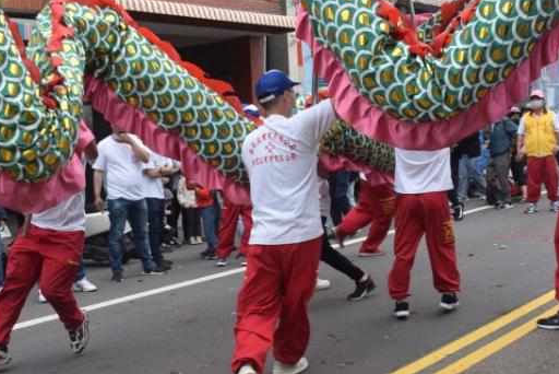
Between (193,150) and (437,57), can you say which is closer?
(437,57)

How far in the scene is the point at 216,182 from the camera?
17.7 feet

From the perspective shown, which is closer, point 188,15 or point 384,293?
point 384,293

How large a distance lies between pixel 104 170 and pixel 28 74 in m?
5.54

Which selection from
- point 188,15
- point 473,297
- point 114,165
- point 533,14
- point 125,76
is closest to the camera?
point 533,14

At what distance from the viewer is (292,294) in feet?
15.9

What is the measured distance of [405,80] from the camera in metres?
4.19

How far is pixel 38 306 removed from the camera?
315 inches

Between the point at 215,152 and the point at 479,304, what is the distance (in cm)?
286

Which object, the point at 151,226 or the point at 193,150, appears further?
the point at 151,226

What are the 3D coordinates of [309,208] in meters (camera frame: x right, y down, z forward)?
(0.18, 0.13, 4.89)

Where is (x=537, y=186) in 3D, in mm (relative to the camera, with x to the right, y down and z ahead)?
(3867, -3, 12577)

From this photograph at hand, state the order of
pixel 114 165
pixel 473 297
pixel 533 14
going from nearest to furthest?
pixel 533 14 < pixel 473 297 < pixel 114 165

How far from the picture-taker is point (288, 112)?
5072mm

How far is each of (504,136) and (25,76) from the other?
1123 centimetres

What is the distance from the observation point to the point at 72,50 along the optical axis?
4.78 meters

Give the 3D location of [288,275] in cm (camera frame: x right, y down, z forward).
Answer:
(5, 51, 483)

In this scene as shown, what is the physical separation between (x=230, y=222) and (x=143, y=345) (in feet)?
11.1

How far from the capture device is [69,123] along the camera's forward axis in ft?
14.8

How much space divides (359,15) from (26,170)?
1.89m

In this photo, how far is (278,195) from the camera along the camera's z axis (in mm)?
4818

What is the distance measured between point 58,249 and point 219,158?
1.42m

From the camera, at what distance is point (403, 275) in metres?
6.47
